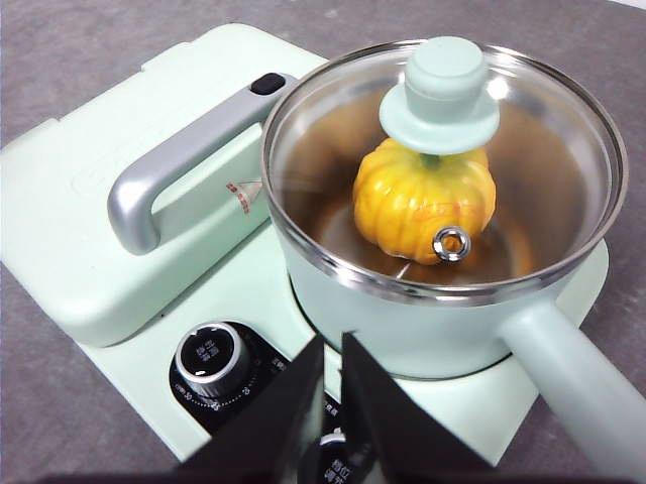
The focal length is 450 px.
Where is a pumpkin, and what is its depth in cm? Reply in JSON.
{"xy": [409, 194], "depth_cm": 24.4}
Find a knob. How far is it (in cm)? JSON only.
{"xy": [212, 355], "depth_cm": 22.7}
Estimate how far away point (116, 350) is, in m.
0.25
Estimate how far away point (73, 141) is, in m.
0.31
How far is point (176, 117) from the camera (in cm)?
31.8
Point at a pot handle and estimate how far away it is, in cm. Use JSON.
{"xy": [598, 405], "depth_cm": 16.1}
